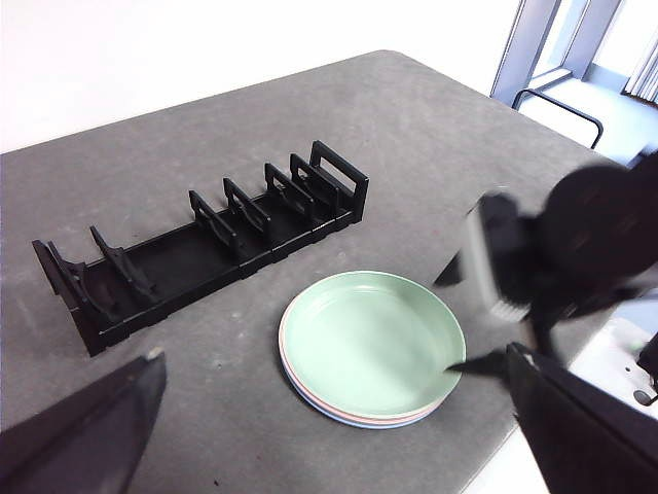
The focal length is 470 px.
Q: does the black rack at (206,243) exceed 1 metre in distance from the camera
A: No.
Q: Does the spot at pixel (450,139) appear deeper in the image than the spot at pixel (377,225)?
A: Yes.
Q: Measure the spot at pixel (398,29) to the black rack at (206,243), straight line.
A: About 0.885 metres.
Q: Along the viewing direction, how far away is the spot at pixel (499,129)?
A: About 0.976 metres.
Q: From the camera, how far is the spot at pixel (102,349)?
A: About 0.507 metres.
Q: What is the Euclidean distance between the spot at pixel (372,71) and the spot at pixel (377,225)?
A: About 0.554 metres.
